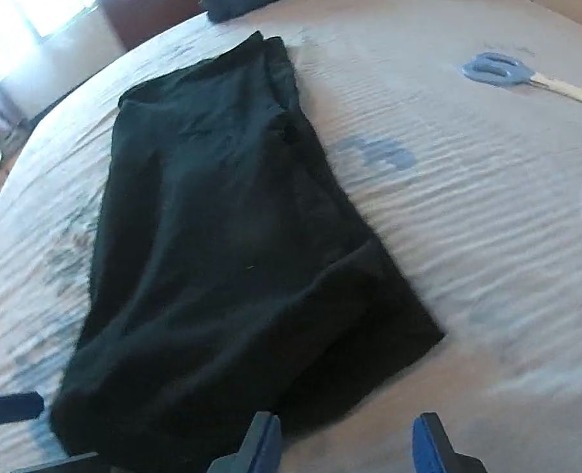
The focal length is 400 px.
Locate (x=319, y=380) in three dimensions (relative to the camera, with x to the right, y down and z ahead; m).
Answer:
(0.012, 0.063, 0.166)

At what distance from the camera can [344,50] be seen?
1.326 feet

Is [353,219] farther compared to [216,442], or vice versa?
[353,219]

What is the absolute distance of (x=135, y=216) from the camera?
0.913 feet

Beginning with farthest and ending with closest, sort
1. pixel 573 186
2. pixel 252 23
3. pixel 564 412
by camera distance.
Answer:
1. pixel 252 23
2. pixel 573 186
3. pixel 564 412

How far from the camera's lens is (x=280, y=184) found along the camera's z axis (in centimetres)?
23.4

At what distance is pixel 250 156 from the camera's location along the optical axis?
0.852 feet

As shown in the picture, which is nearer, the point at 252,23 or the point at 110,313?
the point at 110,313

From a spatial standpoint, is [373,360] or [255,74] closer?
[373,360]

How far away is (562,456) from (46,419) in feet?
0.97

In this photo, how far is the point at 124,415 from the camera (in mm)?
170

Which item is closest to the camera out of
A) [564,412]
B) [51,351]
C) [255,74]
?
[564,412]

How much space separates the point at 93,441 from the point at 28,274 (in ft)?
0.80

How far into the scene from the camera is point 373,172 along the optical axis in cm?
25.4

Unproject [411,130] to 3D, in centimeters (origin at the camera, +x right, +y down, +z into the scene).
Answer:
(8.4, -7.9, 27.5)

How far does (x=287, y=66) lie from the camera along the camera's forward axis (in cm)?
38.4

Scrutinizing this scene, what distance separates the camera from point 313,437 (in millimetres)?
154

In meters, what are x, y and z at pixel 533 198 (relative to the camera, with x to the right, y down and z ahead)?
(0.140, -0.028, 0.204)

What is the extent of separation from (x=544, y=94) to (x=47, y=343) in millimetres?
441

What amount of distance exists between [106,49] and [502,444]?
13.184 feet

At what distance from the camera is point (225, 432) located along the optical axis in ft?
0.53

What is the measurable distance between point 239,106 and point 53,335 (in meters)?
0.24

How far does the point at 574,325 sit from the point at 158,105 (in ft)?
1.45
